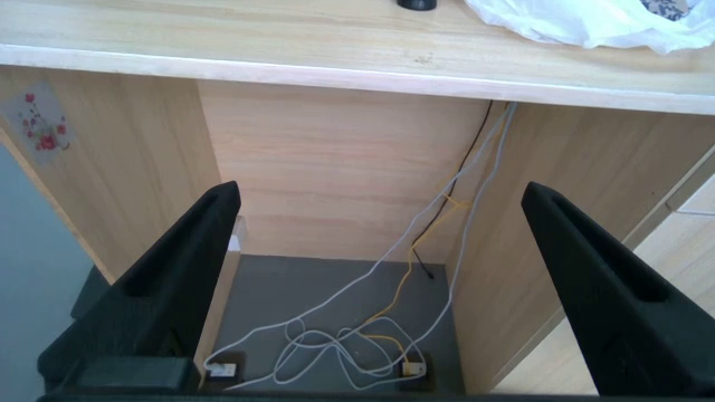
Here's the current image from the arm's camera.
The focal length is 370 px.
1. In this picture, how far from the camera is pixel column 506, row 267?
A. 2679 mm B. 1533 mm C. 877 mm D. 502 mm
C.
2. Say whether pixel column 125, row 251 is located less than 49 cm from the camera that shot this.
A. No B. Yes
A.
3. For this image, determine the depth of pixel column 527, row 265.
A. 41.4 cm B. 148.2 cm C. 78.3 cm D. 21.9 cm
C.
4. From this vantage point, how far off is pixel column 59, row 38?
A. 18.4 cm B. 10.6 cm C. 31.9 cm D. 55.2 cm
C.
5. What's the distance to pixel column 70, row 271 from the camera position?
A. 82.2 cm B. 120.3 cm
B.
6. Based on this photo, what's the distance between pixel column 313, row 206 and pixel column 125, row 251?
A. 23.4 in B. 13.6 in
A.
